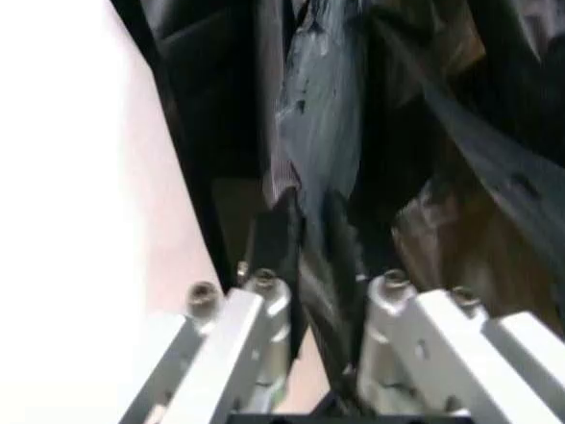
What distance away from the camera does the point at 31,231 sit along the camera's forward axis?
0.182 meters

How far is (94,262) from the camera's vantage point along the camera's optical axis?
20.8 centimetres

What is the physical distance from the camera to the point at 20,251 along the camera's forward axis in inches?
7.15

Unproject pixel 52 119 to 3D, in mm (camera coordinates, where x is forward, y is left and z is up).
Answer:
(175, 129, 39)

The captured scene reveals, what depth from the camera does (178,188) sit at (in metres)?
0.230

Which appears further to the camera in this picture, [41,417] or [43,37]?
[41,417]

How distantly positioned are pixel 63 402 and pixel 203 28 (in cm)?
21.3

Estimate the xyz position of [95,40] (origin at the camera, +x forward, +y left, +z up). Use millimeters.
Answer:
(178, 107, 73)

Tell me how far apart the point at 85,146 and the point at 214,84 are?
8.3 centimetres

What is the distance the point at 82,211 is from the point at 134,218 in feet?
0.102

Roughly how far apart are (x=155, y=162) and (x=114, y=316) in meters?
0.089

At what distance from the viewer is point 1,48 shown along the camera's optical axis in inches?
6.15

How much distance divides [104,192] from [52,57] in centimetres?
6.3

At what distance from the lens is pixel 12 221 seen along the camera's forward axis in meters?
0.176

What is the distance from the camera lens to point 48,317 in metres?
0.199

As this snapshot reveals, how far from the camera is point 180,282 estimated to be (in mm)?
251

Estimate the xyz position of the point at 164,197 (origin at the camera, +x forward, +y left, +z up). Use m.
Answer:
(0.226, 0.084, 0.008)

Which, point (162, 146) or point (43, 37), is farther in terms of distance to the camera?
point (162, 146)

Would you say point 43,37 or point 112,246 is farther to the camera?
point 112,246

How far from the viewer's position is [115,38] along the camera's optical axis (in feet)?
0.602
